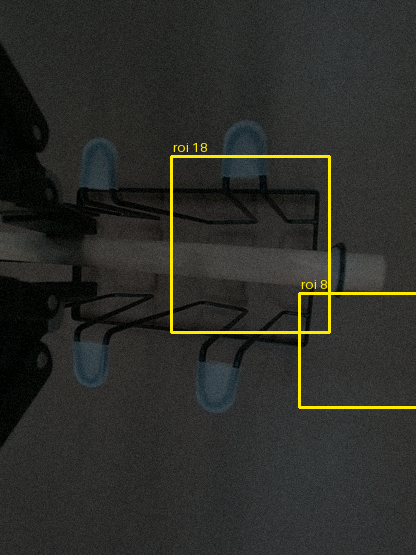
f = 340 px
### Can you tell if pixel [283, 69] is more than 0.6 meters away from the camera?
No.

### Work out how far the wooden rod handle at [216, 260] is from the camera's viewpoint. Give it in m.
About 0.132 meters.

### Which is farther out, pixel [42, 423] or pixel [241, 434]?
Pixel [42, 423].

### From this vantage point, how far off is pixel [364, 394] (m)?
About 0.278 meters.

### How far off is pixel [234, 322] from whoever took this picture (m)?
About 0.297 meters.

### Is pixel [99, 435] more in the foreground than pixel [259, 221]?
No.

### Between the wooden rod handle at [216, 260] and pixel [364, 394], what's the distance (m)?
About 0.220 meters.

